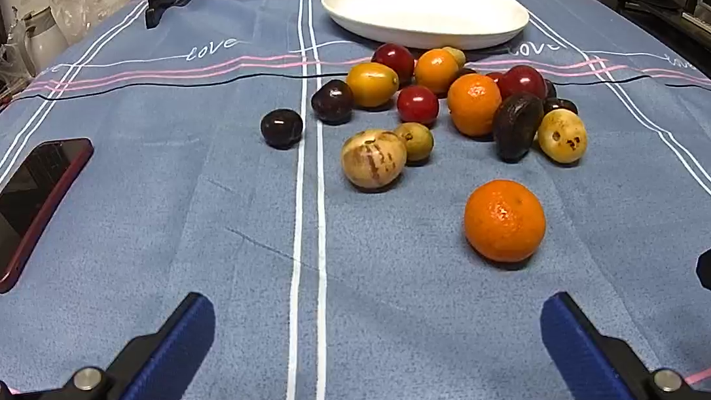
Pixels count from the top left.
Q: After exchanging the two side halves of this picture, would the left half contain the red phone?
A: no
Q: Suppose the red phone is rotated so it points at the pale yellow round fruit located at [374, 158]. Does it then point left or right in the camera's view?
A: right
